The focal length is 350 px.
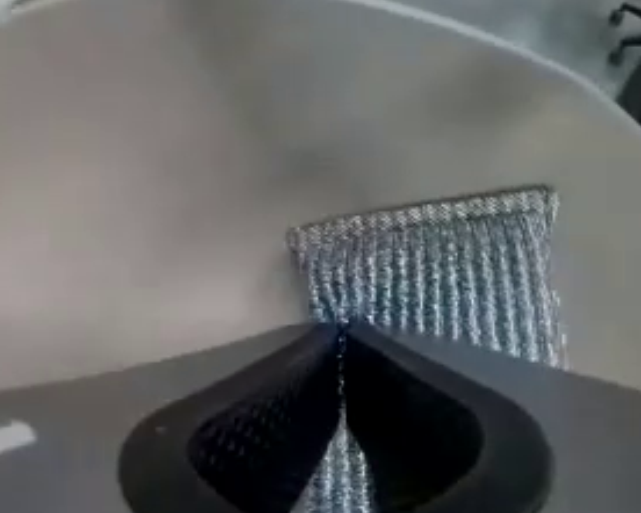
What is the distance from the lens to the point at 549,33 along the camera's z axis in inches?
37.44

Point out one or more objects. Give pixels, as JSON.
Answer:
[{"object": "scrubber", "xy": [440, 263]}]

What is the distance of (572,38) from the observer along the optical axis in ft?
3.07

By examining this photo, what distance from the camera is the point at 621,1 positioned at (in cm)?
106.0

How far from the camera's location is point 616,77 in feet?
2.75

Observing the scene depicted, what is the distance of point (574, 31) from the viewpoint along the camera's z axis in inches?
37.57
